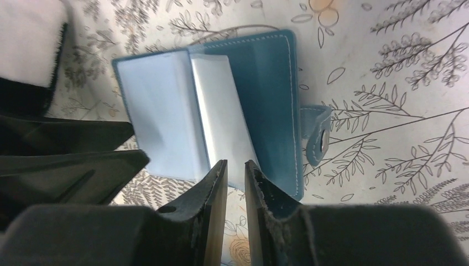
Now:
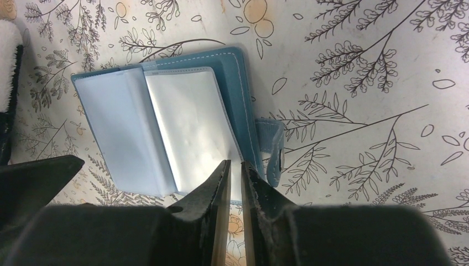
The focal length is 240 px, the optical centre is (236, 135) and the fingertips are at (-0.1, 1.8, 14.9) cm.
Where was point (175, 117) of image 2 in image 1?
[217, 102]
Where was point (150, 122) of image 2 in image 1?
[191, 106]
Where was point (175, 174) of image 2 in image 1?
[211, 159]
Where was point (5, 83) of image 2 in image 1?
[50, 59]
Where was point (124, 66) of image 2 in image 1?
[171, 49]
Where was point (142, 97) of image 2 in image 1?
[186, 80]
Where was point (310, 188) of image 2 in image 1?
[354, 179]
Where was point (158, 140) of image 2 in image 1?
[197, 125]
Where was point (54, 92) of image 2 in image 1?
[90, 72]
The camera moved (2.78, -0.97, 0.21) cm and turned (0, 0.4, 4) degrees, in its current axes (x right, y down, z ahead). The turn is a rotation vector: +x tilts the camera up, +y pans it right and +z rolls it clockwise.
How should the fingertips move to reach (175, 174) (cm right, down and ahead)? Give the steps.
Match in image 1: (211, 159)
Lens distortion: small
With the camera's turn undone = (211, 159) rotated by (0, -0.4, -4) degrees = (211, 161)
Disparity in x = 211 - 175 = 36 px
Pixels from centre = 211 - 236 = -25 px
Depth = (focal length * move right - pixels from centre * move ahead) / disparity = (240 * 2.78 - (-25) * 0.21) / 36 = (667.2 - (-5.25)) / 36 = 672.45 / 36 = 18.7 cm
Right of the camera = (x - centre x) * depth / focal length = (175 - 236) * 18.7 / 240 = -4.8 cm
Down from the camera = (y - centre y) * depth / focal length = (174 - 135) * 18.7 / 240 = 3.0 cm
From the fingertips = (right, down, depth) - fingertips = (-4.8, 3.0, 18.7) - (-0.1, 1.8, 14.9) = (-4.7, 1.2, 3.8) cm
Between the fingers? no
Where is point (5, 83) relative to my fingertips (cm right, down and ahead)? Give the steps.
Match in image 1: (50, 59)
Lens distortion: small
With the camera's turn undone = (50, 59) rotated by (0, -0.4, -4) degrees = (42, 72)
Disparity in x = 42 - 5 = 37 px
Pixels from centre = 42 - 236 = -194 px
Depth = (focal length * move right - pixels from centre * move ahead) / disparity = (240 * 2.78 - (-194) * 0.21) / 37 = (667.2 - (-40.74)) / 37 = 707.94 / 37 = 19.1 cm
Right of the camera ≈ -18.6 cm
Down from the camera ≈ -4.2 cm
From the fingertips = (right, down, depth) - fingertips = (-18.6, -4.2, 19.1) - (-0.1, 1.8, 14.9) = (-18.5, -6.0, 4.2) cm
Between the fingers? no
